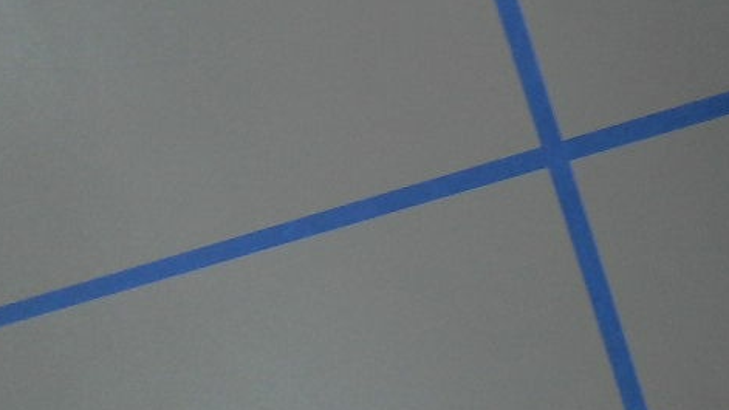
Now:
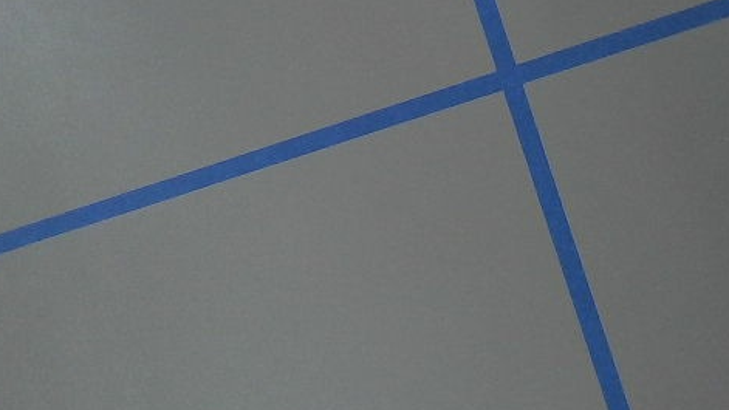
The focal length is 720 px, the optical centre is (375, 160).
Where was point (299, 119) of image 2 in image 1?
[329, 193]
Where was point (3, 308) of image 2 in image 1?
[29, 377]
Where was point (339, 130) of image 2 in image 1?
[372, 206]
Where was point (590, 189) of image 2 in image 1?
[640, 273]
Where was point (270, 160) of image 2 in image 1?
[299, 235]
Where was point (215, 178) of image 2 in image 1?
[242, 252]
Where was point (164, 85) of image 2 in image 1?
[186, 154]
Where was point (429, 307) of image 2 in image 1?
[465, 389]
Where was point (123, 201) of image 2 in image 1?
[146, 274]
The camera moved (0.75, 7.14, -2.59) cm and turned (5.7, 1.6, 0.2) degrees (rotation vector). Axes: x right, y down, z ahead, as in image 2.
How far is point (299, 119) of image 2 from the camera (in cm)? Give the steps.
In image 1: (329, 193)
Lens distortion: small
Corrected for the turn = (329, 193) rotated by (-5.7, -1.6, -0.2) degrees = (308, 266)
Shift in y = 266 − 119 = 147 px
Pixels from centre = 266 − 160 = 106 px
Depth = (focal length × move down − pixels from centre × move ahead) / shift = (720 × 7.14 − 106 × (-2.59)) / 147 = (5140.8 − (-274.54)) / 147 = 5415.34 / 147 = 36.8 cm
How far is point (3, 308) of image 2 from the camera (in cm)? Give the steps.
In image 1: (29, 377)
Lens distortion: small
Corrected for the turn = (29, 377) rotated by (-5.7, -1.6, -0.2) degrees = (-8, 463)
Shift in y = 463 − 308 = 155 px
Pixels from centre = 463 − 160 = 303 px
Depth = (focal length × move down − pixels from centre × move ahead) / shift = (720 × 7.14 − 303 × (-2.59)) / 155 = (5140.8 − (-784.77)) / 155 = 5925.57 / 155 = 38.2 cm
